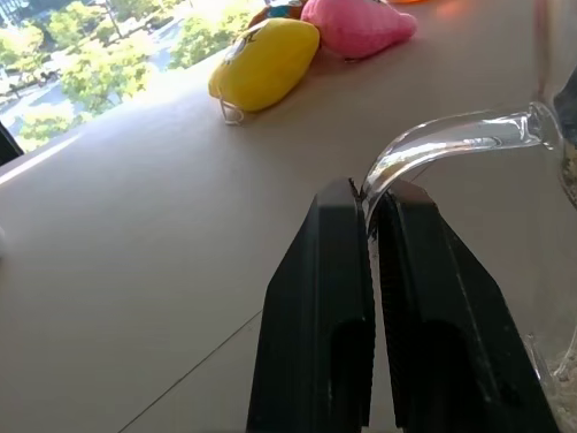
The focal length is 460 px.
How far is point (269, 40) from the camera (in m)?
0.35
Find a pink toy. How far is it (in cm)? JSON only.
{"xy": [356, 24], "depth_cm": 38.0}
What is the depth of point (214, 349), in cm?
17.7
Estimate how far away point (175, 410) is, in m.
0.16
